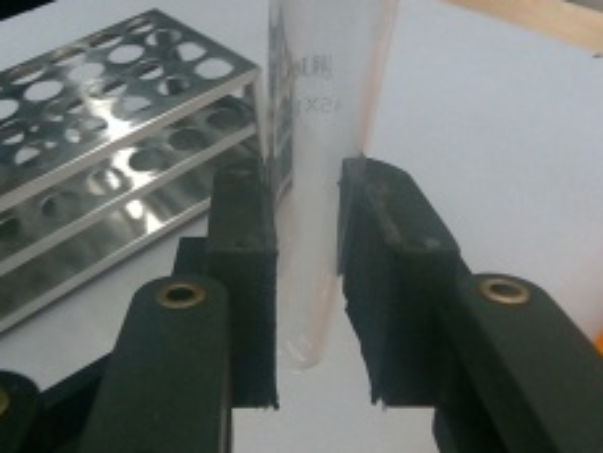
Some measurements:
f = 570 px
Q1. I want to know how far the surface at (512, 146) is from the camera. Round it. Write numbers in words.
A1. Thirteen inches.

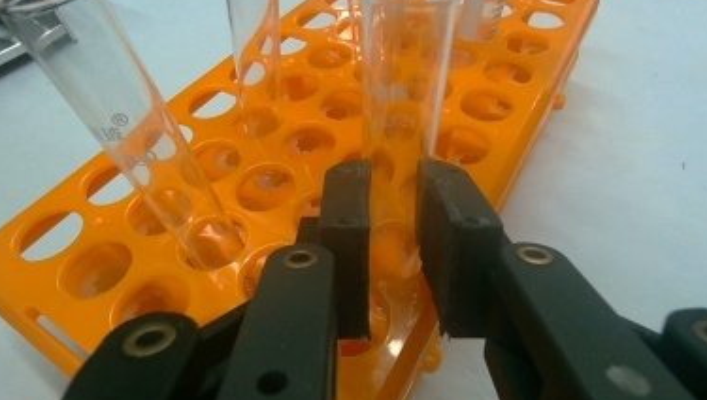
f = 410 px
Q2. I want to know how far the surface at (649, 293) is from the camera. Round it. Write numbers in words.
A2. Six inches.

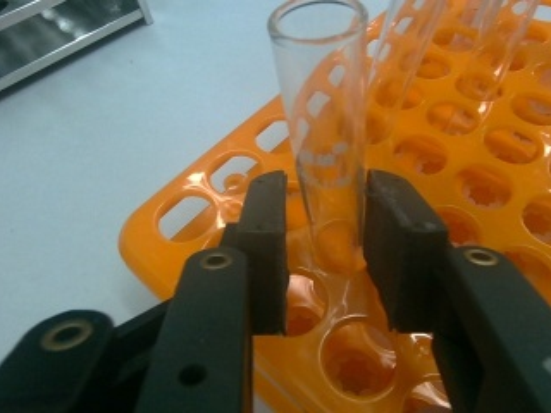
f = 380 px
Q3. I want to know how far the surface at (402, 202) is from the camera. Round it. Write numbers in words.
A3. Three inches.

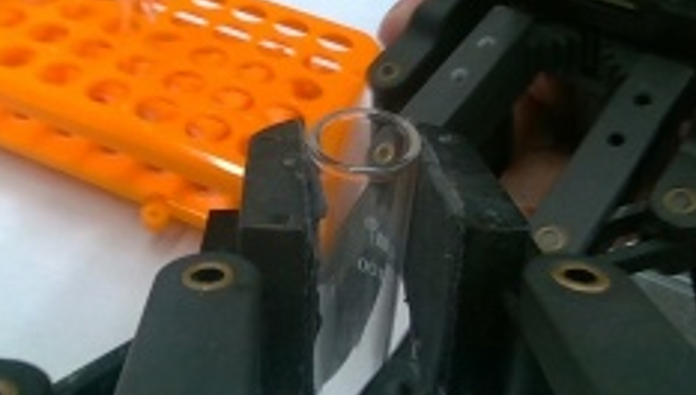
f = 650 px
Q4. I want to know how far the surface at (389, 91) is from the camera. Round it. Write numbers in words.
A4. Six inches.

